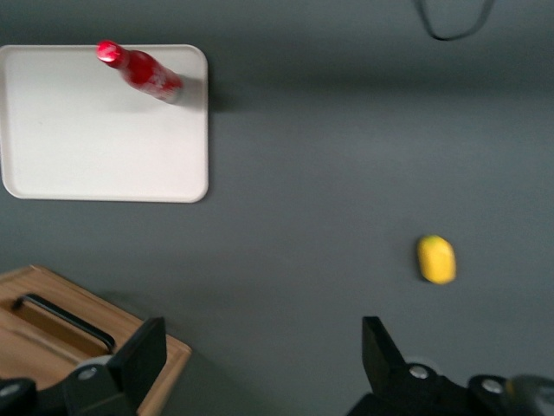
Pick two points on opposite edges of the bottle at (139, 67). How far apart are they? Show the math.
Actual size ≈ 4.6 cm
Edges: (131, 84), (146, 54)
Size in the image = sqrt((146 - 131)^2 + (84 - 54)^2) = 34 px
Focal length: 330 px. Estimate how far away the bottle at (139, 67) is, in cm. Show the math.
Depth = focal length * actual size / size in the image = 330 * 4.6 / 34 = 44.6 cm
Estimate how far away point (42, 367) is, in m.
0.438
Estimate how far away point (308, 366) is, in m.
0.624
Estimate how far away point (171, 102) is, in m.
0.573
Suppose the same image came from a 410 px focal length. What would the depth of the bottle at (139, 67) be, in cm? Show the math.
Depth = focal length * actual size / size in the image = 410 * 4.6 / 34 = 55.5 cm
